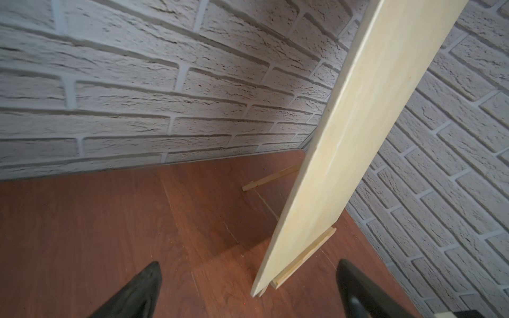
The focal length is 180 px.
Operator: How much left-right adjustment before the fingers are lined up with the large plywood board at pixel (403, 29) in cm? No need to be exact. Tell me briefly.
Robot: Something like 13 cm right.
Operator: How far to go forward till I'm level with the large plywood board in cm? No need to be exact. Tell me briefly.
Robot: 13 cm or so.
Operator: To line the tool tip up with the large plywood board, do you move up or down in the image? Tell me briefly.
Robot: Up in the wrist-cam view.
